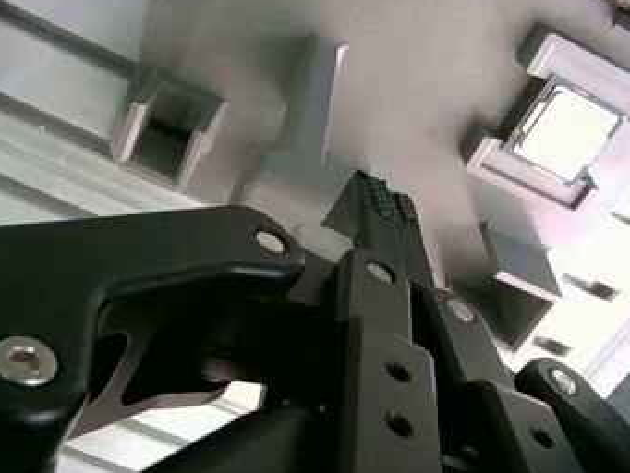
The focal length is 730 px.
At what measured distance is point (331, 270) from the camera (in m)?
0.128

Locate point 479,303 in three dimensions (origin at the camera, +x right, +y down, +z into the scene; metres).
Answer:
(0.078, 0.032, 0.346)

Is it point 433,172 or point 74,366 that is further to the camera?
point 433,172

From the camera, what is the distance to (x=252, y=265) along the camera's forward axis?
0.111 metres

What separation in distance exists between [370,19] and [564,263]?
149 mm

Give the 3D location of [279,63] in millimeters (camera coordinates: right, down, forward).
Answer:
(-15, -72, 309)

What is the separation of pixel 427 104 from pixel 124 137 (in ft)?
0.414

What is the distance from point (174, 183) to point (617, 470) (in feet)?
0.735

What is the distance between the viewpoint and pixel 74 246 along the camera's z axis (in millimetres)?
94

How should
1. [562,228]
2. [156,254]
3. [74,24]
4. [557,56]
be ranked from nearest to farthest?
[156,254], [557,56], [74,24], [562,228]

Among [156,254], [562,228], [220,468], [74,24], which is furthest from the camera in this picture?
[562,228]

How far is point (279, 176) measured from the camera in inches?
7.19

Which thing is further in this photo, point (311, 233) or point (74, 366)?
point (311, 233)

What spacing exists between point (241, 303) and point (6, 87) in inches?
10.24

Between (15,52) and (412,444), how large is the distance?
0.296 meters

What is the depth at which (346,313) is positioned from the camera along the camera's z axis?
0.346 ft

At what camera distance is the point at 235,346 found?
0.378 ft

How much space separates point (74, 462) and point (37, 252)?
39.2cm

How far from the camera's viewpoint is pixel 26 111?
0.333 m

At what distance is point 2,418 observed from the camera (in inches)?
2.64

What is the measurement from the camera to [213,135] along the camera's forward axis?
0.313 m

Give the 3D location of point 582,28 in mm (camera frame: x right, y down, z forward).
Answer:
(108, -83, 295)

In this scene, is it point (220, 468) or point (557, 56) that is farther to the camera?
point (557, 56)
